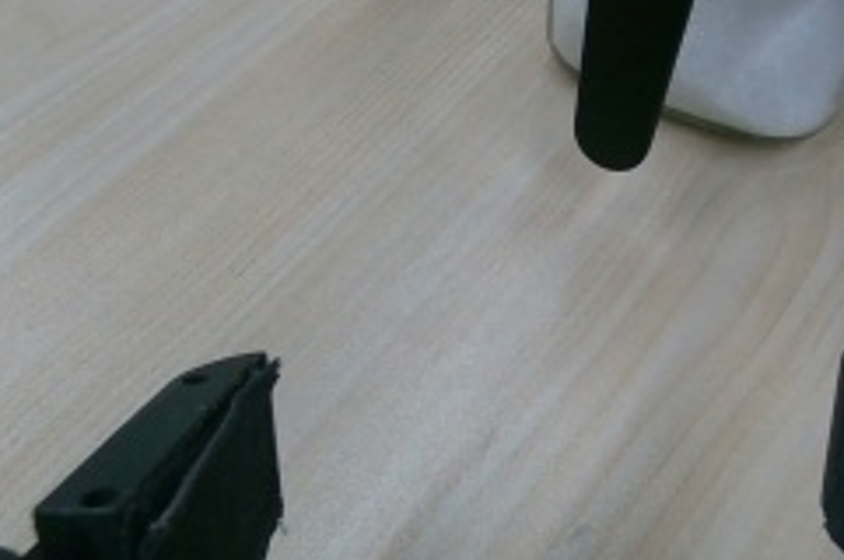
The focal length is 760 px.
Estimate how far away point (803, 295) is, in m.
0.156
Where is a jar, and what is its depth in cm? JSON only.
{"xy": [782, 26], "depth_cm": 18.7}
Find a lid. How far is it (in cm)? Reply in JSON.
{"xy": [639, 33], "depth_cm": 12.5}
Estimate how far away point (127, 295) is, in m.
0.159
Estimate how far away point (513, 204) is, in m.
0.169
